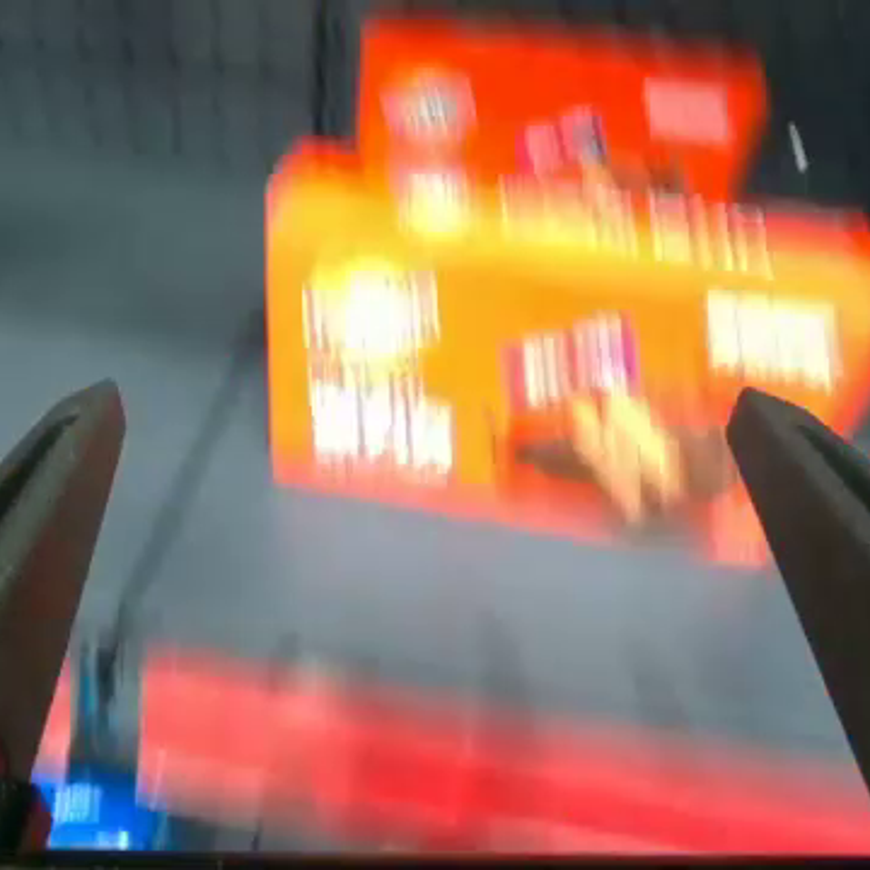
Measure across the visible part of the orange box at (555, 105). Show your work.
True span ≈ 18.9 cm
Edge pixels: (361, 90), (763, 122)
Apparent span = √((763 − 361)² + (122 − 90)²) = 403 px
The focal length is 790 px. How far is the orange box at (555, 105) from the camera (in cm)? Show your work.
Depth = focal length × true span ÷ apparent span = 790 × 18.9 ÷ 403 = 37.0 cm
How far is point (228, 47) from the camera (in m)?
0.405
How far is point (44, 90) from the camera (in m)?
0.436
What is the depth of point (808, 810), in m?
0.218
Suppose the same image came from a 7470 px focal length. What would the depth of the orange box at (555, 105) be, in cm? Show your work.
Depth = focal length × true span ÷ apparent span = 7470 × 18.9 ÷ 403 = 350.3 cm
